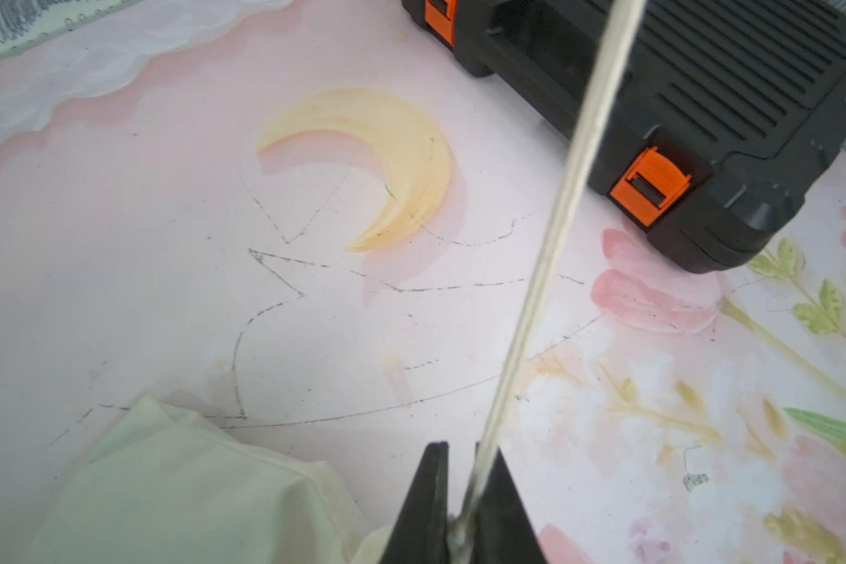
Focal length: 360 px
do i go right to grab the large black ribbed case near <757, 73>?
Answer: yes
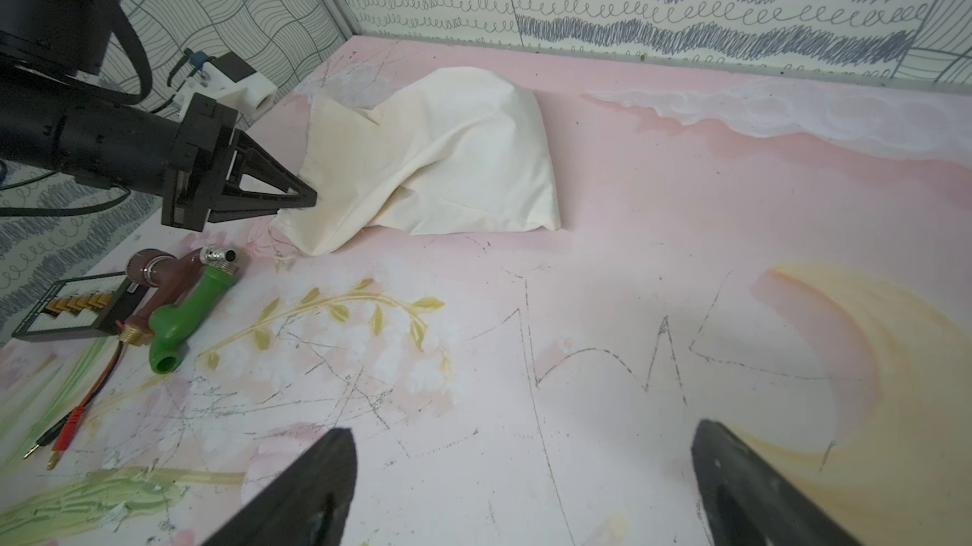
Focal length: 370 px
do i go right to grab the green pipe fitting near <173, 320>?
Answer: no
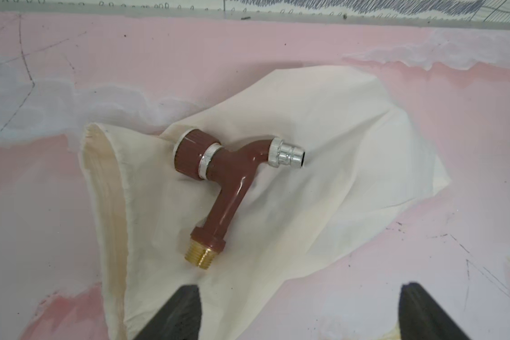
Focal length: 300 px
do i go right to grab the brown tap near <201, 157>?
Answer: no
